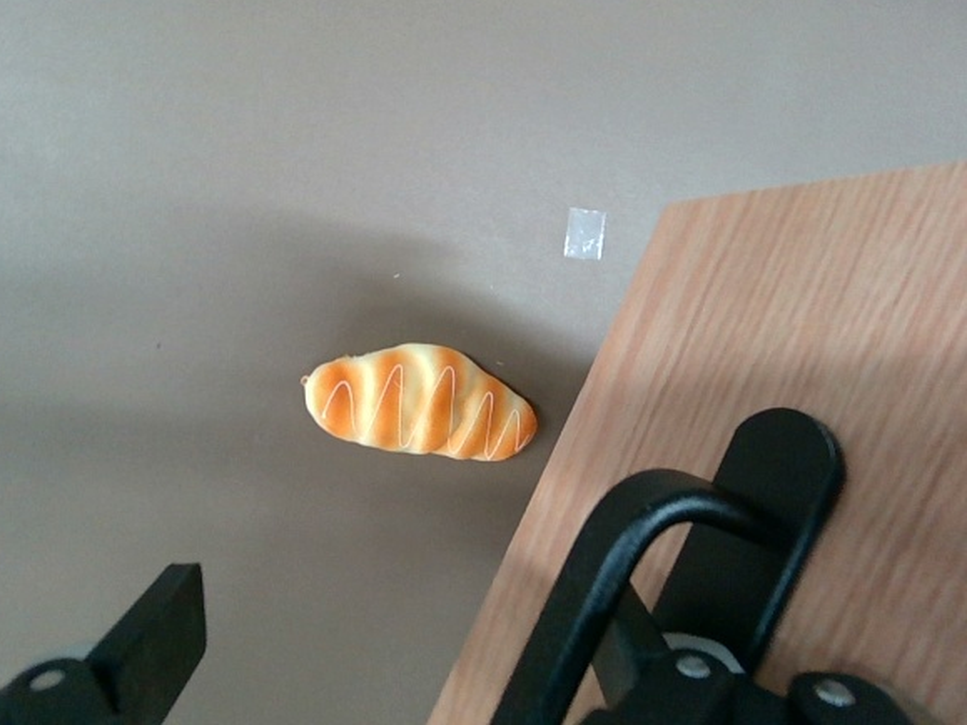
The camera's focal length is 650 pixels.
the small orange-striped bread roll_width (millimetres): 60
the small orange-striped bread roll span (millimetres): 136
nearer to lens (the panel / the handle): handle
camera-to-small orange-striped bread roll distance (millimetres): 347
